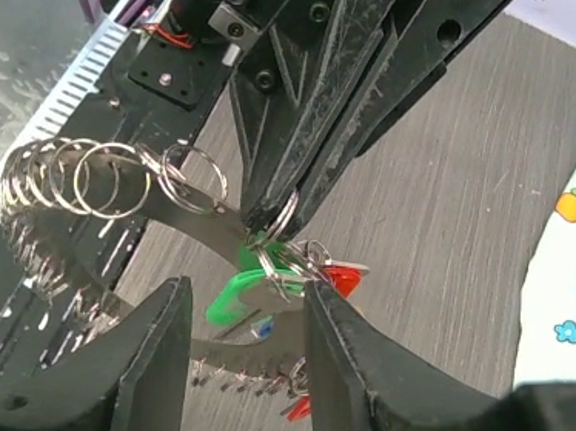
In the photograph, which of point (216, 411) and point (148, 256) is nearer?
point (216, 411)

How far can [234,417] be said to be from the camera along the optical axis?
450 millimetres

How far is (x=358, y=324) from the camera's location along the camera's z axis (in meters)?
0.111

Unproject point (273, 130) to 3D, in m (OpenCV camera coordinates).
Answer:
(-0.005, -0.027, 0.191)

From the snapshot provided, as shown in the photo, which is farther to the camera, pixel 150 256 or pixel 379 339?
pixel 150 256

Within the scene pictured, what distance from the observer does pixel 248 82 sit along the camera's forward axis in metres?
0.214

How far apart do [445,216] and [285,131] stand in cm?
43.8

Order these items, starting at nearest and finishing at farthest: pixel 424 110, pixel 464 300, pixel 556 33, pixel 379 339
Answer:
pixel 379 339, pixel 464 300, pixel 424 110, pixel 556 33

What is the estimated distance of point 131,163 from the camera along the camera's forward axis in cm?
15.3

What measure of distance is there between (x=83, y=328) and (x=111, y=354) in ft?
1.240

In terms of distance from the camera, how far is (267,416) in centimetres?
45.8

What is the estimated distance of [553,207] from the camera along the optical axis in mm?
637

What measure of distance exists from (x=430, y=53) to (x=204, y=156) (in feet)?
1.192

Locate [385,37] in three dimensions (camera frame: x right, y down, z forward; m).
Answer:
(0.029, -0.052, 0.180)

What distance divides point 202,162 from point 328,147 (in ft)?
1.238

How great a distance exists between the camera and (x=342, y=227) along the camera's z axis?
552mm

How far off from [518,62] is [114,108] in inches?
18.63

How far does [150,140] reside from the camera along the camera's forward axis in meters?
0.529

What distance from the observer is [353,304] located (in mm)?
522

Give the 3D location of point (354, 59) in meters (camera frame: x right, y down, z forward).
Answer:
(0.019, -0.044, 0.173)

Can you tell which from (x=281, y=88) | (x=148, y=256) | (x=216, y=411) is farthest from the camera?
(x=148, y=256)

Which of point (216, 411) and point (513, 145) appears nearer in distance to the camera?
point (216, 411)

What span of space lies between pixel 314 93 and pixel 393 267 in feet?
1.307
